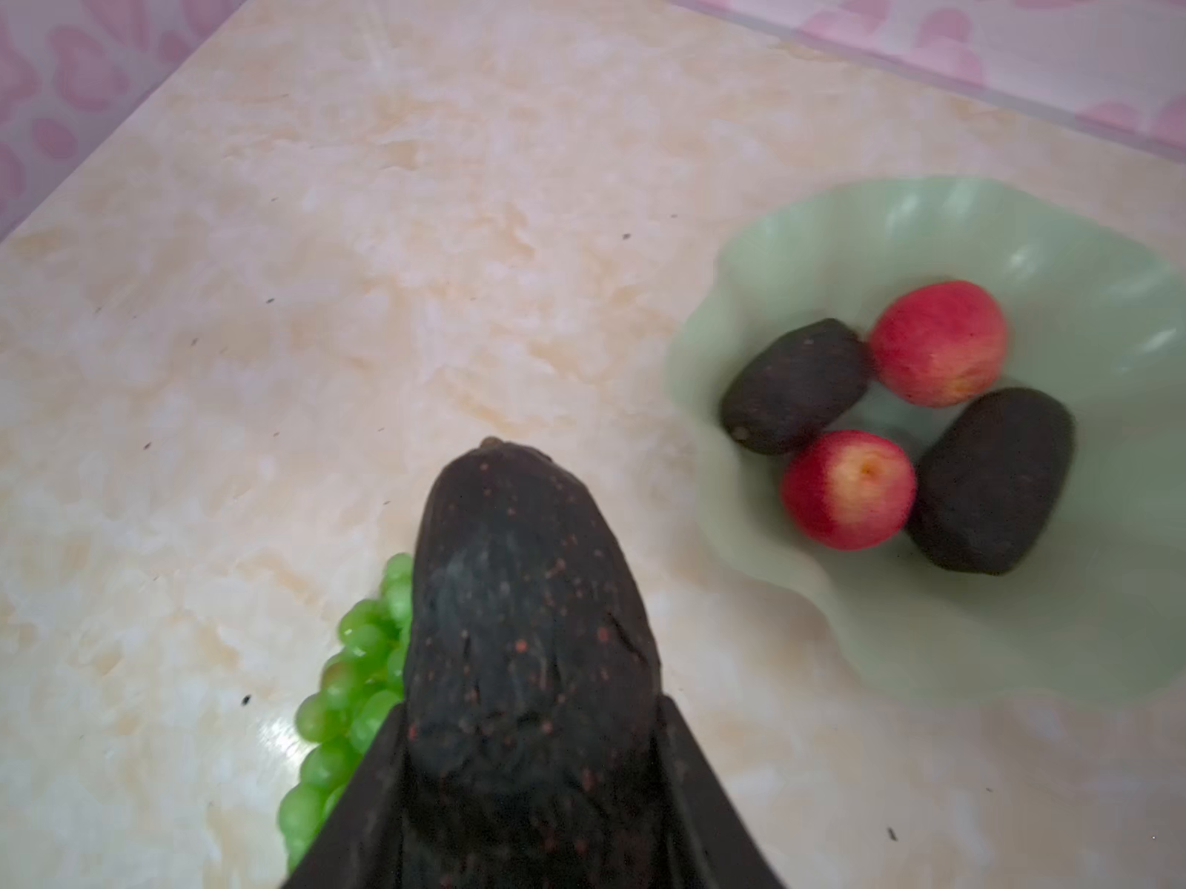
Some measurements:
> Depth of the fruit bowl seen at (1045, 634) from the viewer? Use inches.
Looks like 7.7 inches.
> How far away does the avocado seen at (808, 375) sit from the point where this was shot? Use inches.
Estimated at 9.2 inches.
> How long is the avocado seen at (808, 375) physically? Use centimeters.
close to 7.5 centimeters
